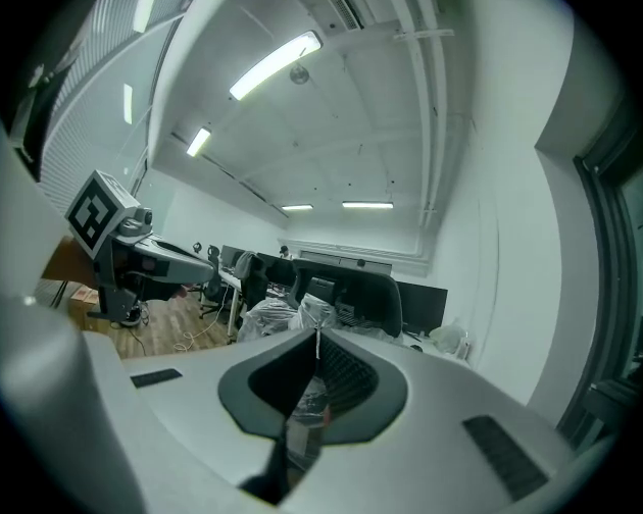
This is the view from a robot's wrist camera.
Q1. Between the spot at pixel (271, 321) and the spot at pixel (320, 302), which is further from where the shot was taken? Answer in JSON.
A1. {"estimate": "spot at pixel (271, 321)"}

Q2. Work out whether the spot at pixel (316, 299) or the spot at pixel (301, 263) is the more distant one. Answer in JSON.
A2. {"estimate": "spot at pixel (301, 263)"}

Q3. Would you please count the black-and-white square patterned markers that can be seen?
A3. There is one black-and-white square patterned marker.

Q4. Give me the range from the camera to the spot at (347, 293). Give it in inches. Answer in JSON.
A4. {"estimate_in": 13.5}

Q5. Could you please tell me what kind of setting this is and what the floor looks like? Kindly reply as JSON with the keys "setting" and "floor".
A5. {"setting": "indoor office", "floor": "brown, wood-look"}

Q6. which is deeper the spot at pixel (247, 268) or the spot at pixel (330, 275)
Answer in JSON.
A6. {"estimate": "spot at pixel (247, 268)"}

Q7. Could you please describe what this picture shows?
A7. It is a wide-angle view from a gripper in a white-walled office, with desks, dark monitors, office chairs, clear plastic wrapping and a device bearing a black-and-white marker on the left.

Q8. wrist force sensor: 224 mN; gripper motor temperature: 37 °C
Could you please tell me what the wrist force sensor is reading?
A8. It reads 224 mN.

